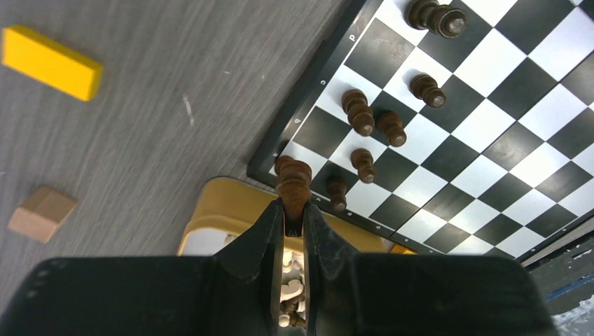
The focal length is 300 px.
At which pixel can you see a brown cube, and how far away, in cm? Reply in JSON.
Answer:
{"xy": [40, 213], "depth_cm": 24.2}

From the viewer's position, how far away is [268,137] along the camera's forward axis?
0.733ft

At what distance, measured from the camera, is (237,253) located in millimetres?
81

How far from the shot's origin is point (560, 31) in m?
0.178

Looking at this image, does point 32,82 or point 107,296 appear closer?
point 107,296

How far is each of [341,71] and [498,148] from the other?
135mm

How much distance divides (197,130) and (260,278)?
0.190m

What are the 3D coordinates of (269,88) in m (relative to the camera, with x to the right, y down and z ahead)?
(-0.019, -0.057, 0.214)

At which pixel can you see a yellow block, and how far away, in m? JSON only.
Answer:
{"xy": [50, 61], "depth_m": 0.189}

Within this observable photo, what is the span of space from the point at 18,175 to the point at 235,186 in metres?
0.185

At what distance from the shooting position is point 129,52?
0.651 ft

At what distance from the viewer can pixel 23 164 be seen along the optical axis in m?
0.248

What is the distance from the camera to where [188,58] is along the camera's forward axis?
0.660ft

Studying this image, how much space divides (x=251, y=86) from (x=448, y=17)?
0.127 metres

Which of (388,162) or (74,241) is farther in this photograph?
(74,241)

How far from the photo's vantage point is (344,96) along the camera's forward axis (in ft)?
0.645

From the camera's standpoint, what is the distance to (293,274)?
323 mm

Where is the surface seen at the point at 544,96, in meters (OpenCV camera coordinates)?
(0.166, -0.049, 0.201)
